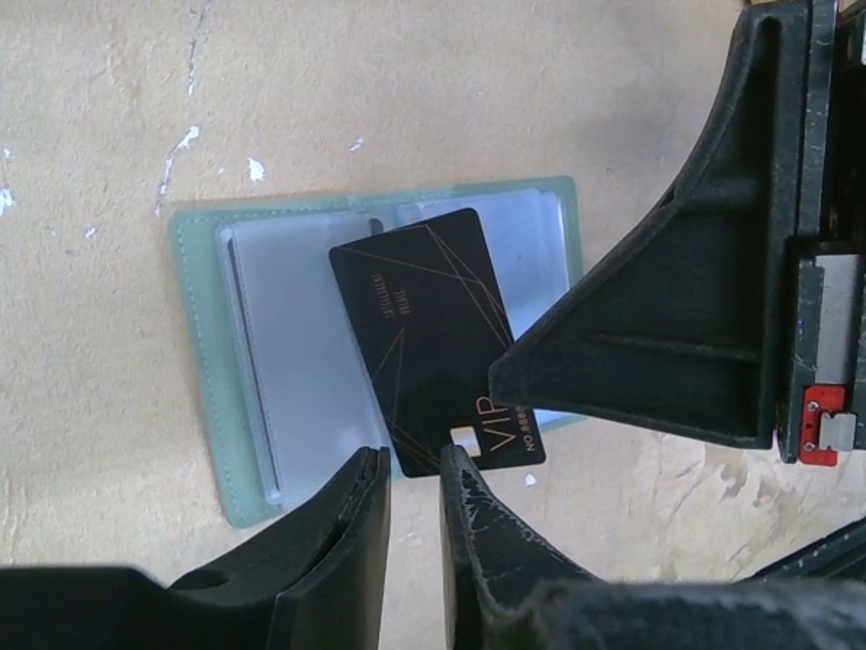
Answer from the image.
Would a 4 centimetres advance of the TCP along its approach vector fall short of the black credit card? yes
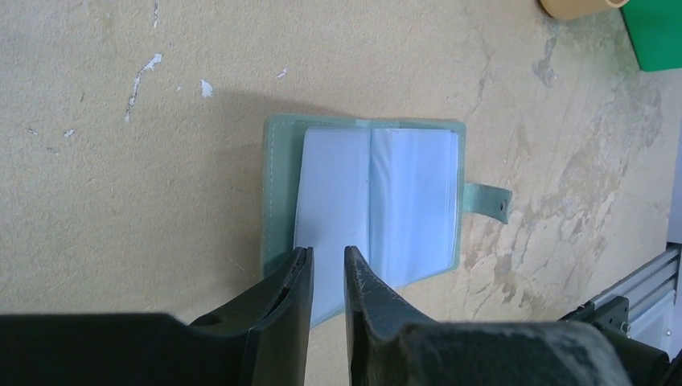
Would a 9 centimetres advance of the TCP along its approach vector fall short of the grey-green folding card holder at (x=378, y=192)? no
